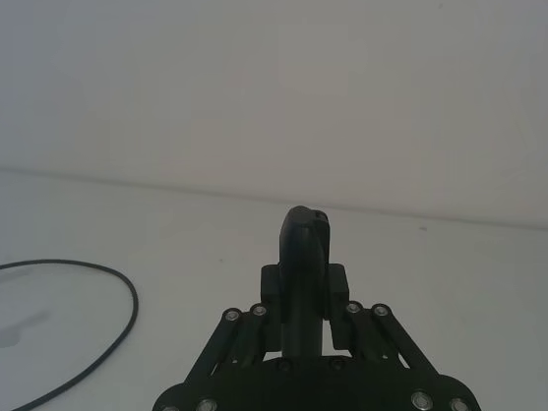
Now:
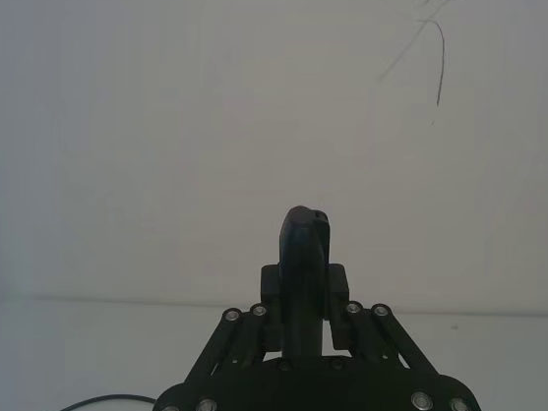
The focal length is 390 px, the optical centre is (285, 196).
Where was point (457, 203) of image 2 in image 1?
[449, 101]
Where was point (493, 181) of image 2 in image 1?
[491, 81]
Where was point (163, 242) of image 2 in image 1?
[126, 114]
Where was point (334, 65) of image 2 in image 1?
out of view
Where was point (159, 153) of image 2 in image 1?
[125, 7]
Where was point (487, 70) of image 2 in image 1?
out of view
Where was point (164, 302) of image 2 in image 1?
[125, 181]
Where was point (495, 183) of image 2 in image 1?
[492, 83]
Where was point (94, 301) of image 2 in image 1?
[48, 175]
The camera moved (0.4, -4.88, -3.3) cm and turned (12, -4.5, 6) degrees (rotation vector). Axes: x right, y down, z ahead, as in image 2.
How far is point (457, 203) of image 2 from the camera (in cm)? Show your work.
Match in image 1: (449, 101)
Lens distortion: small
Corrected for the turn = (449, 101) rotated by (-12, 4.5, -6) degrees = (473, 164)
Disparity in y = 164 - 203 = -39 px
Pixels from centre = 164 - 196 = -32 px
Depth = (focal length · move down - pixels from centre · move ahead) / disparity = (390 · (-4.88) - (-32) · (-3.3)) / (-39) = (-1903.2 - 105.6) / (-39) = -2008.8 / (-39) = 51.5 cm
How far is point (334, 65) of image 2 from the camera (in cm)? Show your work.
Match in image 1: out of view, so can't triangulate
Depth ≈ 48.3 cm
